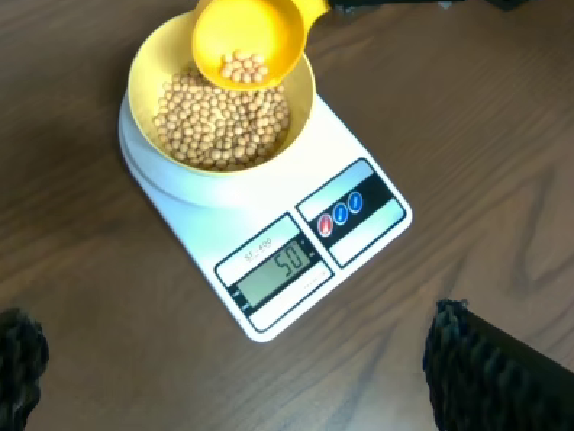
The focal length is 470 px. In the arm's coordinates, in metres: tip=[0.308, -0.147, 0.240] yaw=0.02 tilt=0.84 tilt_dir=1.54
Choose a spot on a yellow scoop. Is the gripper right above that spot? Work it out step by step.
Yellow scoop: at (255, 19)
Where the gripper would land: (218, 354)
Offset right in the picture ≈ 0.016 m
Offset up in the picture ≈ 0.177 m
Picture right, in the arm's axes = (cos(yaw), sin(yaw)) = (cos(0.02), sin(0.02)) = (1.000, 0.020)
Picture up, in the arm's axes = (-sin(yaw), cos(yaw)) = (-0.020, 1.000)
Move = offset right * picture right + offset up * picture up = 0.016 * (1.000, 0.020) + 0.177 * (-0.020, 1.000) = (0.012, 0.177) m
Goal = tip + move = (0.308, -0.147) + (0.012, 0.177) = (0.320, 0.030) m
Distance to move = sqrt(0.012^2 + 0.177^2) = 0.177 m
Lined up (within 0.02 m)? 0.177 >= 0.02, so no
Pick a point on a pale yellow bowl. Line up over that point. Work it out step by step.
Pale yellow bowl: at (165, 52)
Where the gripper would land: (218, 354)
Offset right in the picture ≈ -0.041 m
Offset up in the picture ≈ 0.193 m
Picture right, in the arm's axes = (cos(yaw), sin(yaw)) = (cos(0.02), sin(0.02)) = (1.000, 0.020)
Picture up, in the arm's axes = (-sin(yaw), cos(yaw)) = (-0.020, 1.000)
Move = offset right * picture right + offset up * picture up = -0.041 * (1.000, 0.020) + 0.193 * (-0.020, 1.000) = (-0.045, 0.192) m
Goal = tip + move = (0.308, -0.147) + (-0.045, 0.192) = (0.263, 0.045) m
Distance to move = sqrt((-0.045)^2 + 0.192^2) = 0.197 m
Lined up before the move (within 0.02 m)? 0.197 >= 0.02, so no
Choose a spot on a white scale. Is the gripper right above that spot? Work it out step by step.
White scale: at (281, 227)
Where the gripper would land: (218, 354)
Offset right in the picture ≈ 0.043 m
Offset up in the picture ≈ 0.085 m
Picture right, in the arm's axes = (cos(yaw), sin(yaw)) = (cos(0.02), sin(0.02)) = (1.000, 0.020)
Picture up, in the arm's axes = (-sin(yaw), cos(yaw)) = (-0.020, 1.000)
Move = offset right * picture right + offset up * picture up = 0.043 * (1.000, 0.020) + 0.085 * (-0.020, 1.000) = (0.041, 0.086) m
Goal = tip + move = (0.308, -0.147) + (0.041, 0.086) = (0.349, -0.061) m
Distance to move = sqrt(0.041^2 + 0.086^2) = 0.095 m
Lined up (within 0.02 m)? 0.095 >= 0.02, so no
